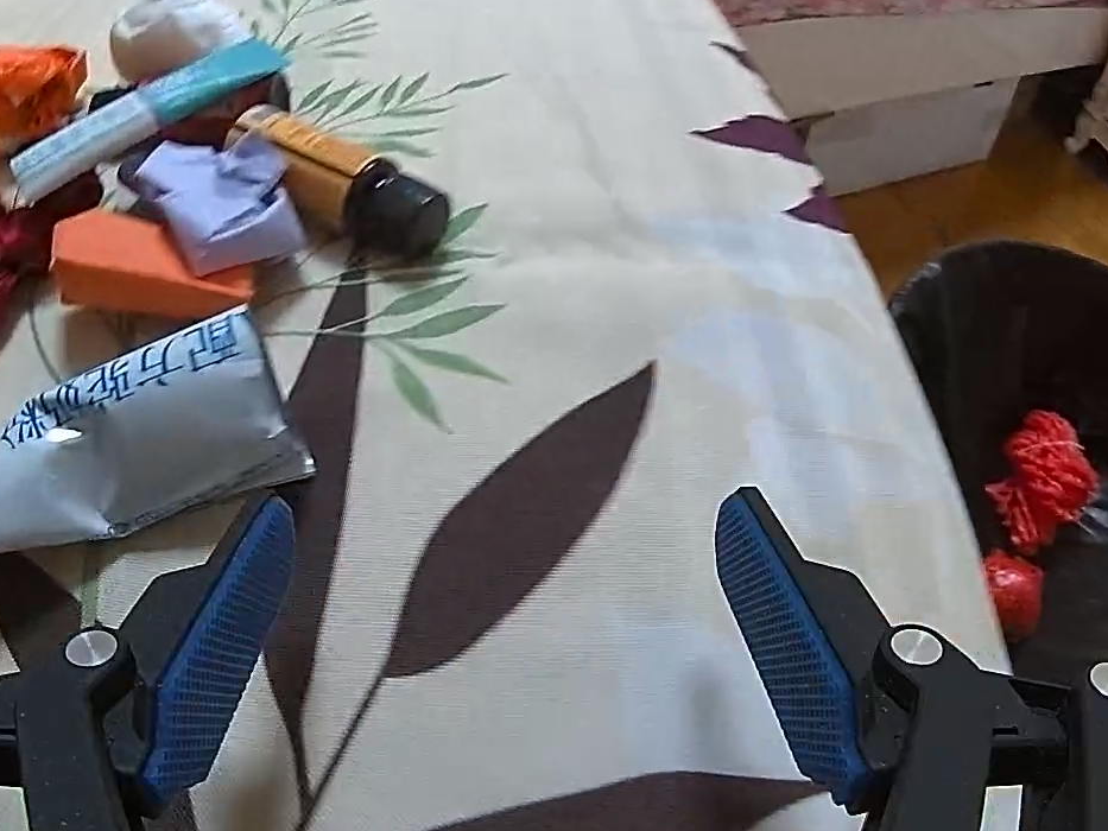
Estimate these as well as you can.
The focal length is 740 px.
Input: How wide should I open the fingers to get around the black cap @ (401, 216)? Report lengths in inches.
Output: 1.0 inches
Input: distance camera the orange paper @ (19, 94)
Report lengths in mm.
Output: 205 millimeters
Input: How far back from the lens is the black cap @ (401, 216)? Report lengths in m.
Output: 0.181 meters
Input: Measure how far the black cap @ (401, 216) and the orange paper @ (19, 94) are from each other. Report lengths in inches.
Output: 6.0 inches
